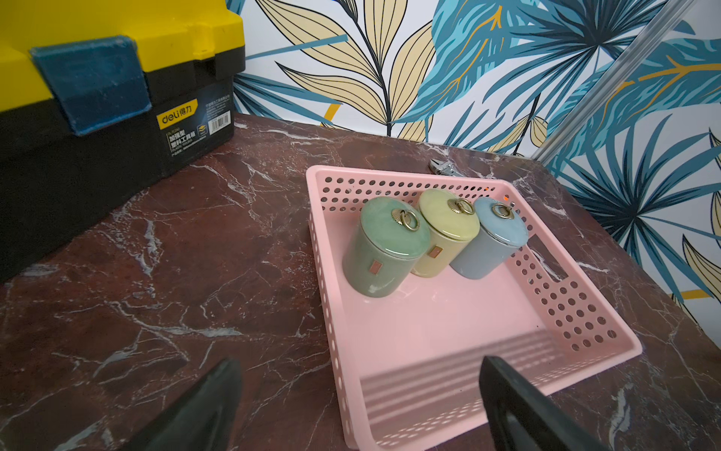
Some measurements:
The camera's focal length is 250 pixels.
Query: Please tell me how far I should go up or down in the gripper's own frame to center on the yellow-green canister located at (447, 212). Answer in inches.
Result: Go 1.3 inches down.
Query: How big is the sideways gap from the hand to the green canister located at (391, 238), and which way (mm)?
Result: Just about 32 millimeters to the right.
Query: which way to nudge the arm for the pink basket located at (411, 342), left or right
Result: Should be right.
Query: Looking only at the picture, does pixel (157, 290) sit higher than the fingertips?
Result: Yes.
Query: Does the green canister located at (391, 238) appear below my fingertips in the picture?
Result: No.
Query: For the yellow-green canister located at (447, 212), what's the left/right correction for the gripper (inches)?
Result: Something like 4.0 inches to the right.
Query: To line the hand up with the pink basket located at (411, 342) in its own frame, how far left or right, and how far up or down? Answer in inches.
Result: Shift 2.3 inches to the right and 6.0 inches down.
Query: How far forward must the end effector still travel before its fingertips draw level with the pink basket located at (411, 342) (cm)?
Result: Looks like 13.7 centimeters.
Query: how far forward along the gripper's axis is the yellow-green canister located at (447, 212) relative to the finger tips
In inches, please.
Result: It's 8.2 inches.
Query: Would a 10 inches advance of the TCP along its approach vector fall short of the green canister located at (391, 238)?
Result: no
